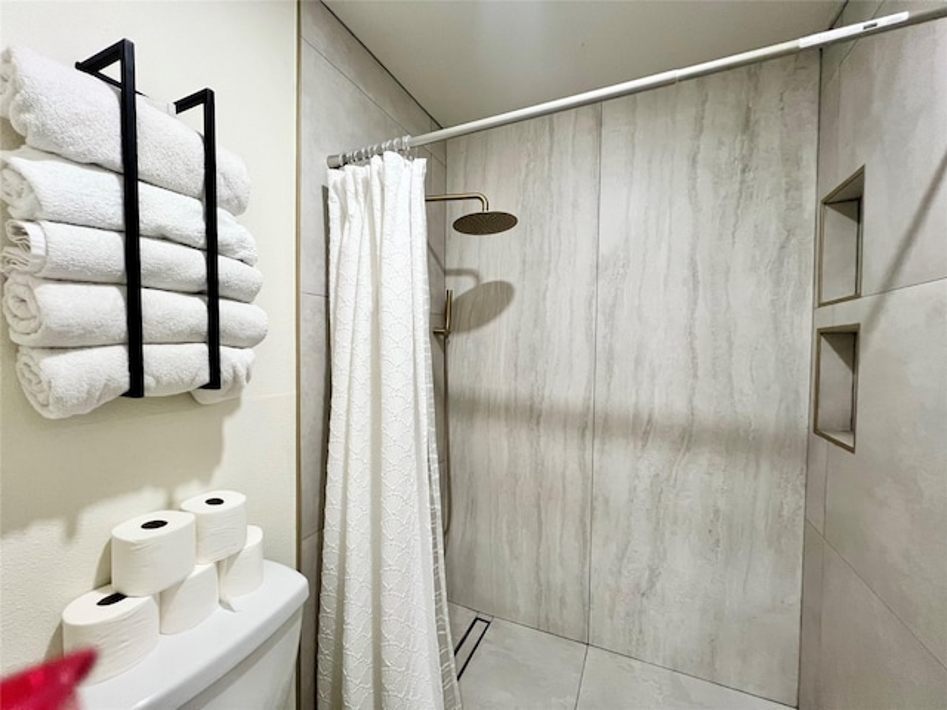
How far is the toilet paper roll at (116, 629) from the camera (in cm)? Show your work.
Edges: (108, 585), (107, 679)
Actual span ~ 14.0 cm
Apparent span = sqrt((108 - 107)**2 + (679 - 585)**2) = 94 px
Focal length ~ 390 px
Distance = focal length * actual span / apparent span = 390 * 14.0 / 94 = 58.1 cm
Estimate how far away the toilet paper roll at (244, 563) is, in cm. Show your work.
Edges: (248, 525), (249, 593)
Actual span ~ 13.1 cm
Apparent span = sqrt((249 - 248)**2 + (593 - 525)**2) = 68 px
Distance = focal length * actual span / apparent span = 390 * 13.1 / 68 = 75.1 cm
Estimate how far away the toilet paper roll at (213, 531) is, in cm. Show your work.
Edges: (213, 491), (213, 563)
Actual span ~ 13.4 cm
Apparent span = 563 - 491 = 72 px
Distance = focal length * actual span / apparent span = 390 * 13.4 / 72 = 72.6 cm
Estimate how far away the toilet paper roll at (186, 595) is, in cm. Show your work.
Edges: (159, 624), (218, 579)
Actual span ~ 12.7 cm
Apparent span = sqrt((218 - 159)**2 + (624 - 579)**2) = 74 px
Distance = focal length * actual span / apparent span = 390 * 12.7 / 74 = 66.9 cm
